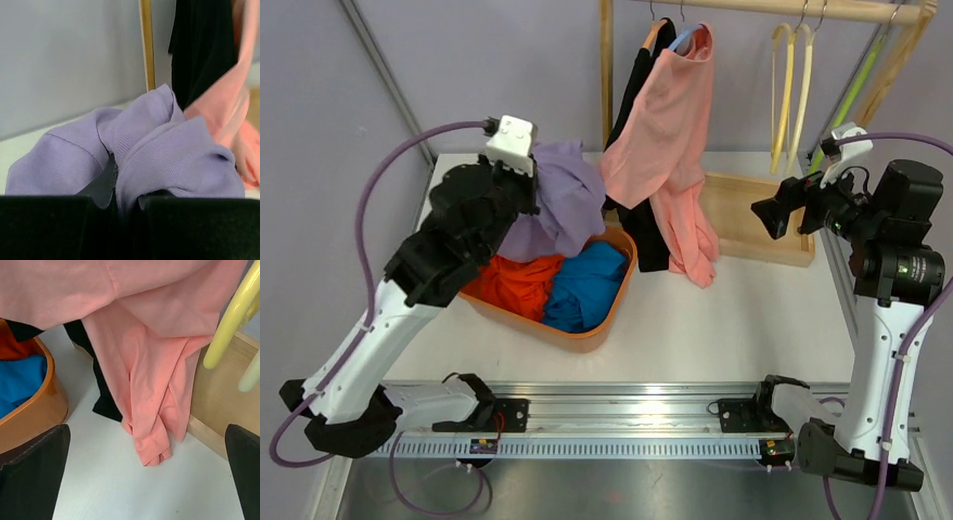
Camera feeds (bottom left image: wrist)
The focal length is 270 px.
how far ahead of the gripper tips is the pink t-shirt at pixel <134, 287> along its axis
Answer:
Only counting the approach direction, the pink t-shirt at pixel <134, 287> is forward of the fingertip plane by 26.0 centimetres.
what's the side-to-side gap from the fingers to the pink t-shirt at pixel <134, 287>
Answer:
Centering the tool tip on the pink t-shirt at pixel <134, 287> calls for a sideways translation of 1.8 centimetres left.
